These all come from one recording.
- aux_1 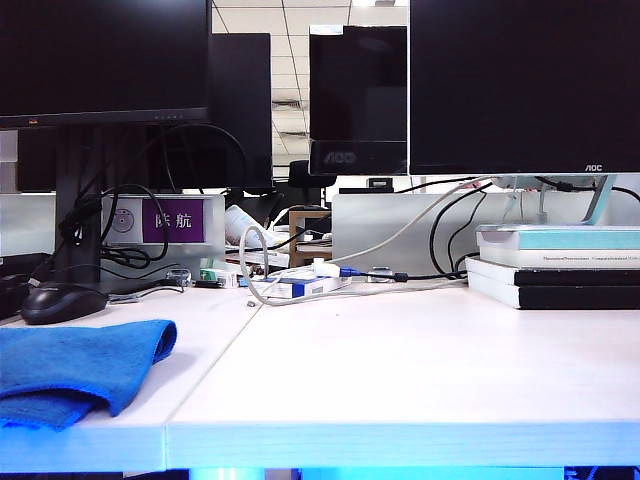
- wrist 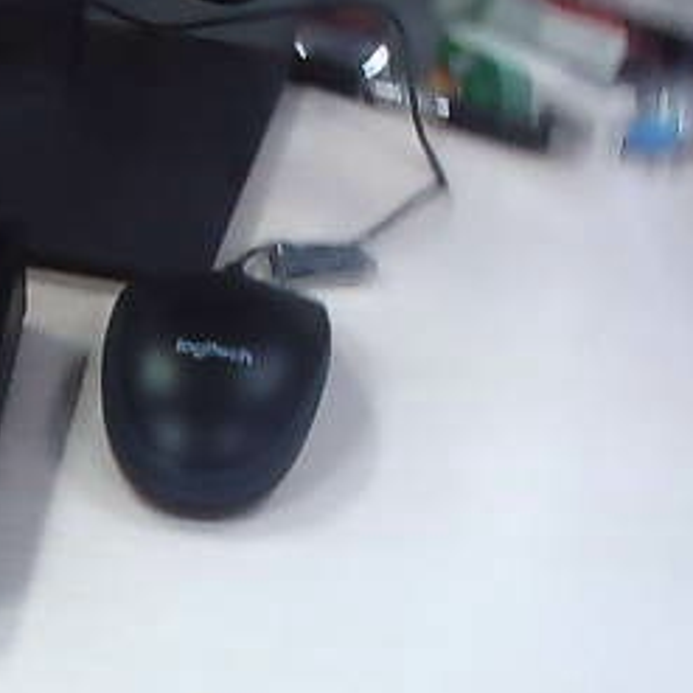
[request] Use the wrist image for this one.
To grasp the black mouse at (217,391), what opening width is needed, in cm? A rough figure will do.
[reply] 6 centimetres
